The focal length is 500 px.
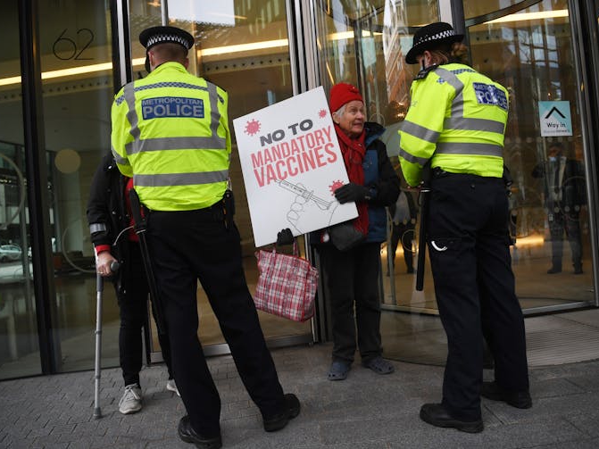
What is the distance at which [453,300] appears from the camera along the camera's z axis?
2.43 meters

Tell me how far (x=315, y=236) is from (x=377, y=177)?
0.56 m

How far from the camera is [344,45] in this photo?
429 cm

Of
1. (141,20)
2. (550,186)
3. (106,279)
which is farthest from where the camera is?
(550,186)

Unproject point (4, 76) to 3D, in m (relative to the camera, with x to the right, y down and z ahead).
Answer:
(-2.35, -1.18, 4.07)

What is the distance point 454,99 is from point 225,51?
248 centimetres

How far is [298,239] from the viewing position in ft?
13.8

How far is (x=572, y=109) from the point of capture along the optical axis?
15.4 ft

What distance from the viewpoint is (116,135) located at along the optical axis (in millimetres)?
2422

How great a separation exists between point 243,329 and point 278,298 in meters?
0.61

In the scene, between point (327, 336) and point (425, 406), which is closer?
point (425, 406)

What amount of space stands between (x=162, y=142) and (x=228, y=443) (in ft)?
4.78

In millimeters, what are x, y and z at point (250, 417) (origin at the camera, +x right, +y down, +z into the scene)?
(-264, 1040, 2721)

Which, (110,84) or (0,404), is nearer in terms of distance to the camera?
(0,404)

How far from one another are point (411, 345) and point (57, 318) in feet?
9.10

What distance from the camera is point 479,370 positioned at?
237cm

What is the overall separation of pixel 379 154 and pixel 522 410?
1728mm

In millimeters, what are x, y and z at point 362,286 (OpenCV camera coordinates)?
(425, 412, 3357)

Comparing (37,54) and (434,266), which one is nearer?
(434,266)

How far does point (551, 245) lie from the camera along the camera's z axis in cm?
502

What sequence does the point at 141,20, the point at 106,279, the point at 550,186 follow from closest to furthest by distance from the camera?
the point at 106,279, the point at 141,20, the point at 550,186

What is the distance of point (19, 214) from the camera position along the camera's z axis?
403 cm

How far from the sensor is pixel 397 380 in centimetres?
306
